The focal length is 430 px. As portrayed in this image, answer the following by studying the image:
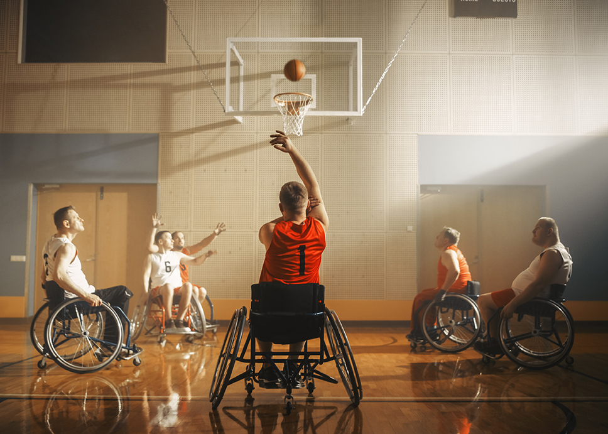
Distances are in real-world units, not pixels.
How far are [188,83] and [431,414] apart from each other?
4.97 meters

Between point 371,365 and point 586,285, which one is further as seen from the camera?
point 586,285

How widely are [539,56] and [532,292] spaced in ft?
13.0

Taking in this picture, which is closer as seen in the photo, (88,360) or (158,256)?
(88,360)

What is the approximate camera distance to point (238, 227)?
565cm

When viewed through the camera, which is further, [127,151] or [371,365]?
[127,151]

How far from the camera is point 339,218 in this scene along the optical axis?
224 inches

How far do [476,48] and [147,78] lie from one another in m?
4.41

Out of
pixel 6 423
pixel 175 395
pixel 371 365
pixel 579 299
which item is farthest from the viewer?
pixel 579 299

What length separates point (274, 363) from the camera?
7.86ft

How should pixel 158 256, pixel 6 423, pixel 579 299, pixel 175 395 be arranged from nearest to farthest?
pixel 6 423, pixel 175 395, pixel 158 256, pixel 579 299

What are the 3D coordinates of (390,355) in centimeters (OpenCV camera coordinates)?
(79, 126, 394)

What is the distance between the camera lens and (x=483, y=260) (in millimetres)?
5875

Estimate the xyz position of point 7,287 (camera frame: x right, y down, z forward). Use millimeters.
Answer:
(-3824, 914, 5590)

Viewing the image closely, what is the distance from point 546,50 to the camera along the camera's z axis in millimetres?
5789

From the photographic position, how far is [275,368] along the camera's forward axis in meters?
2.40

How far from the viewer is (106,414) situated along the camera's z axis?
240 centimetres

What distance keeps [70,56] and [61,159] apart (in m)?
1.42

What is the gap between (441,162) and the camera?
226 inches

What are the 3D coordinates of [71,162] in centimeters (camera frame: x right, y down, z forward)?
(-305, -72, 570)

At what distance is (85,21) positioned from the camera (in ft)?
19.2

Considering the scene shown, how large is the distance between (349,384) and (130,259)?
401cm

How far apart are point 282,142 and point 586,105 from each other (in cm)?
524
